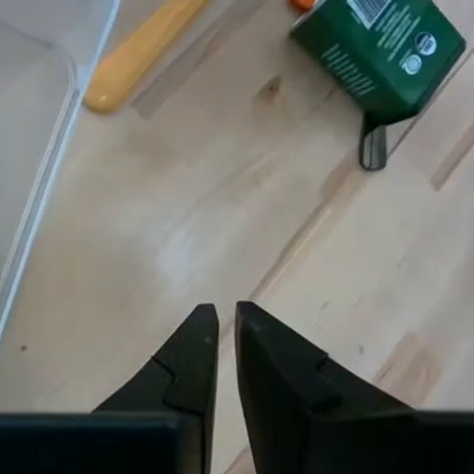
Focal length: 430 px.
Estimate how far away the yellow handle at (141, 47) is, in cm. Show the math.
Physical span ≈ 1.6 cm
Opposite edges: (130, 38), (155, 59)
Apparent span = √((155 - 130)² + (59 - 38)²) = 33 px
Distance from the camera = focal length × physical span / apparent span = 430 × 1.6 / 33 = 20.8 cm
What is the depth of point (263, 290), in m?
0.24
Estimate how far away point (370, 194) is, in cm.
26.6
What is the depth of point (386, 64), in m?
0.23
